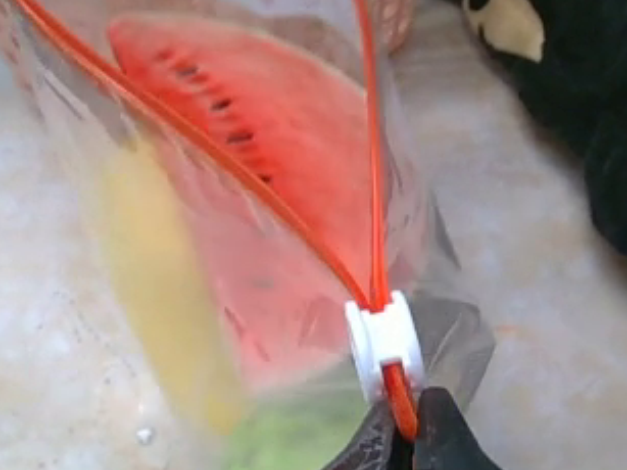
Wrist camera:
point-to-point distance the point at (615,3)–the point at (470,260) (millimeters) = 163
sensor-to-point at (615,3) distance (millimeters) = 430
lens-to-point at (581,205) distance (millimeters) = 474
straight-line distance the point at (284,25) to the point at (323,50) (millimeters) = 16
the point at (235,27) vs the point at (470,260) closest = point at (235,27)
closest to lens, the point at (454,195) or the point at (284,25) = point at (284,25)
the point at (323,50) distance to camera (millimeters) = 265
